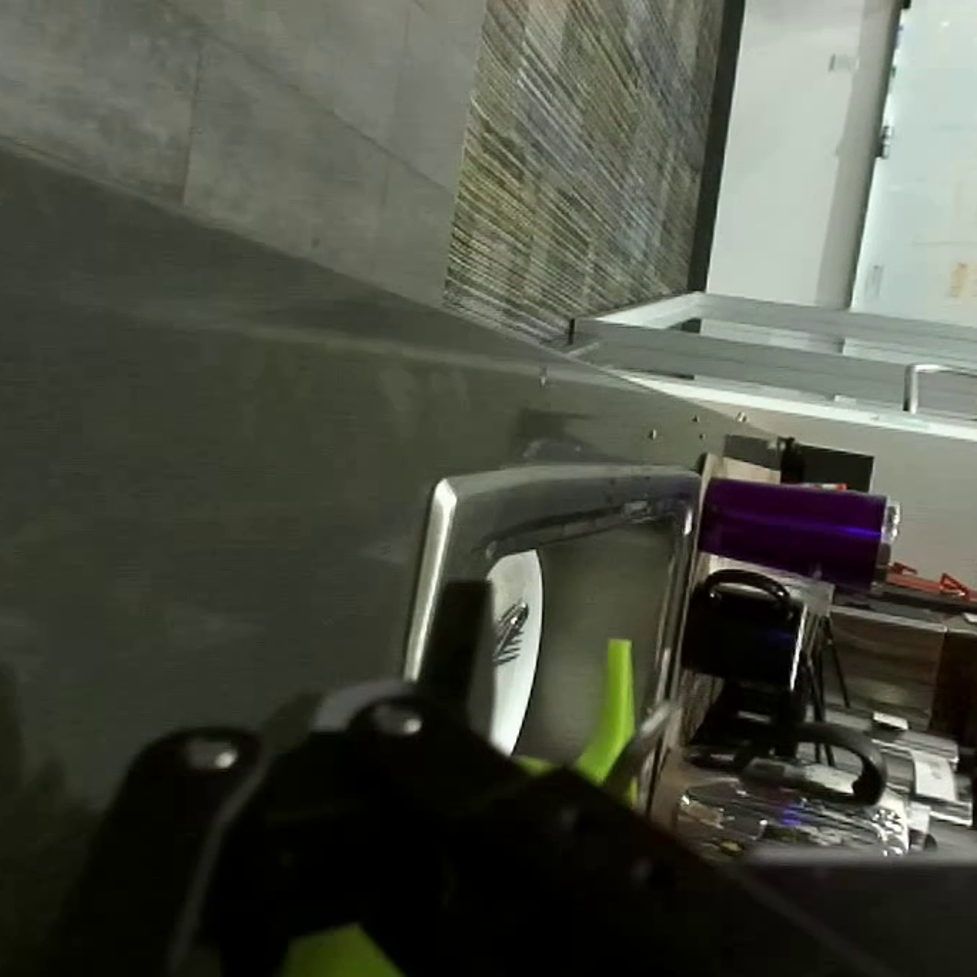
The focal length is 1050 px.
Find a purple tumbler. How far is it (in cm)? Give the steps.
Position in the image: (816, 532)
Edges: (793, 572), (803, 486)
Apparent size = √((803 - 793)² + (572 - 486)²) = 87 px
True size ≈ 7.4 cm
Distance = focal length × true size / apparent size = 1050 × 7.4 / 87 = 89.3 cm
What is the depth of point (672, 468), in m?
0.730
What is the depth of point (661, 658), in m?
0.826
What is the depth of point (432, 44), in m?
2.071
